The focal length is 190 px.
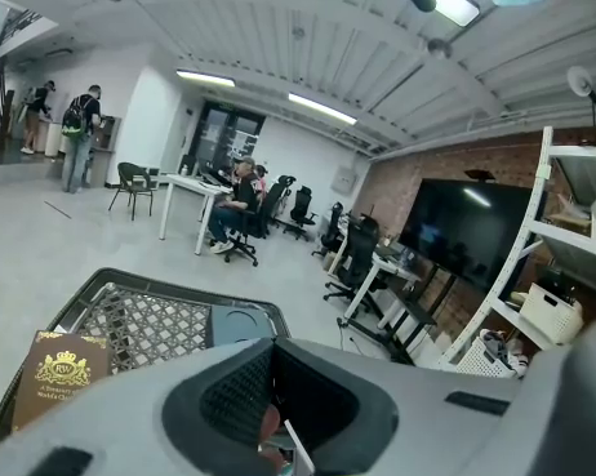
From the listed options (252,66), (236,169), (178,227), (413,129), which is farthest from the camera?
(413,129)

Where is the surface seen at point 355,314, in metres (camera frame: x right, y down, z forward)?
(0.689, 0.887, 2.189)

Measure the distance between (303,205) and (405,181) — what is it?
7.310 ft

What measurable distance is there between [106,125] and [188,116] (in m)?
2.18

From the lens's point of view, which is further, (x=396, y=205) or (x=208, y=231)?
(x=396, y=205)

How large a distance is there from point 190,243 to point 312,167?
3476 mm

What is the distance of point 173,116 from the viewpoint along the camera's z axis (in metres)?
3.44

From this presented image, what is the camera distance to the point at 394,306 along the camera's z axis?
2.11 meters

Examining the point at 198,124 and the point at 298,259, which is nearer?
the point at 298,259

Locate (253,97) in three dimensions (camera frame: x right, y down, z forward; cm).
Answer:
(-86.7, -303.3, 358.0)

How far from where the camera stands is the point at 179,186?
441.6 centimetres

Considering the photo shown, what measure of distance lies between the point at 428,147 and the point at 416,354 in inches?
112.88

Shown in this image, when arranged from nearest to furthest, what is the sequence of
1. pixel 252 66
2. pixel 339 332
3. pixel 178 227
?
pixel 339 332
pixel 178 227
pixel 252 66

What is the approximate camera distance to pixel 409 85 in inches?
79.23

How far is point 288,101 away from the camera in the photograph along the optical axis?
3598 millimetres

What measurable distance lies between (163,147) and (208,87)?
1782 mm

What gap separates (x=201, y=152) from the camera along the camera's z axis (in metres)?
4.48

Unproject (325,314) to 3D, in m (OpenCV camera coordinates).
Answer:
(0.307, 0.806, 1.995)

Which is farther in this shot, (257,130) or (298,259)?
(257,130)

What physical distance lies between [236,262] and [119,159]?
3038mm

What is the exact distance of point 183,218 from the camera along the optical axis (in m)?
2.74

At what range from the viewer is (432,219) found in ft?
5.23

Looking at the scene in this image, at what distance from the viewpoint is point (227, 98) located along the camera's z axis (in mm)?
3957
